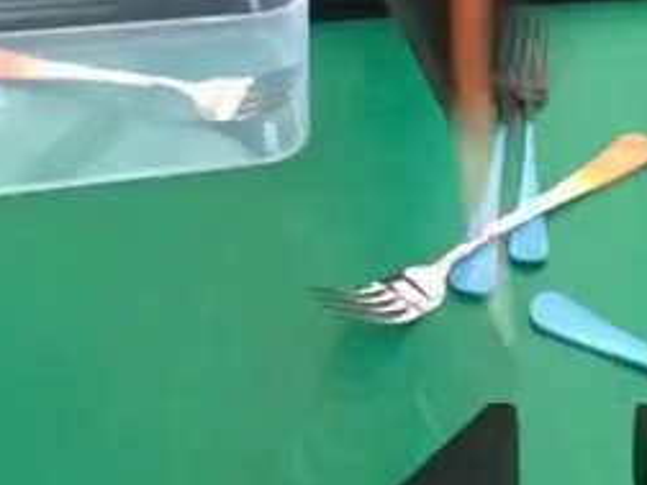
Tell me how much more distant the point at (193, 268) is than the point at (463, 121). 22 centimetres
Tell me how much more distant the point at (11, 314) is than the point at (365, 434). 6 centimetres
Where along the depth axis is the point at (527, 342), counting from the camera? 32 centimetres
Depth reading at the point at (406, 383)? 32 centimetres
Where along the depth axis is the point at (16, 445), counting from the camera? 32 centimetres
